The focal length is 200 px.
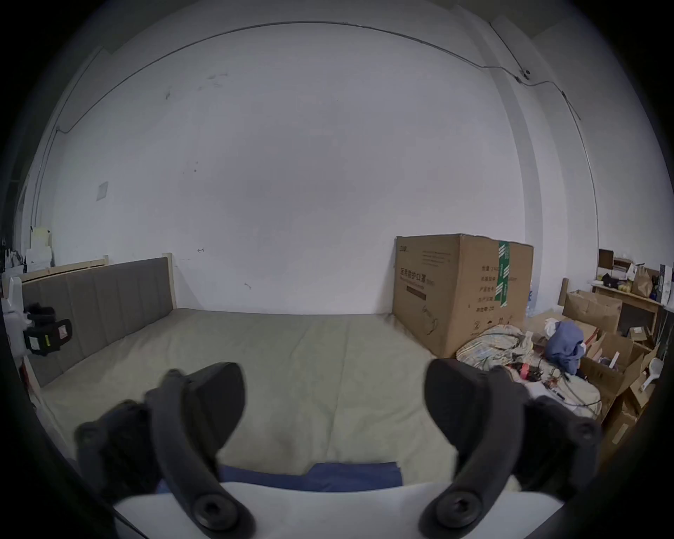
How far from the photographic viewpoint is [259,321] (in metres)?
1.029

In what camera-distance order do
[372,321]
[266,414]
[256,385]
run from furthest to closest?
[372,321]
[256,385]
[266,414]

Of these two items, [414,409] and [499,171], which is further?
[499,171]

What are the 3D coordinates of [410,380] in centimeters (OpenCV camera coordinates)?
(23.8, 36.1, 56.0)

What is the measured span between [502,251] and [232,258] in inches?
55.39

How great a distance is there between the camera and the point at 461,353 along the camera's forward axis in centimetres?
62.2

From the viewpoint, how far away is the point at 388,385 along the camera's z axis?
545mm

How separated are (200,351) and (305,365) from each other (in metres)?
0.440

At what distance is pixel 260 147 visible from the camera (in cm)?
104.0

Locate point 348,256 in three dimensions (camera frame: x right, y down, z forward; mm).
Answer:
(67, -81, 1195)

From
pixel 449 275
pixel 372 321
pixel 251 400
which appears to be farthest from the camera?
pixel 372 321

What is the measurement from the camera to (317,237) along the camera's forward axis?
1160 millimetres

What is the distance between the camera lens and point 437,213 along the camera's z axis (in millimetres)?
1207

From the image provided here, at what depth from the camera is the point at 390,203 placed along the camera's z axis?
1.170 m

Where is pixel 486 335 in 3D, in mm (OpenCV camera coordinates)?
(597, 264, 629)

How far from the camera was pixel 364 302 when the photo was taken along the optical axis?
124.3 cm

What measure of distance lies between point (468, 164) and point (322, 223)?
122.5cm

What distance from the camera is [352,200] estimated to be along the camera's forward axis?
114.8 cm

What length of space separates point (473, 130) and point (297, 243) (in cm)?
171.8

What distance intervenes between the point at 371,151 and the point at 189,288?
150.4 cm

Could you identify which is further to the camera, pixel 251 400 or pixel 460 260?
pixel 460 260

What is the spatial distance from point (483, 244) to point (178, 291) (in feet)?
5.721

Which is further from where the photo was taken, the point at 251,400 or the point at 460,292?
the point at 460,292
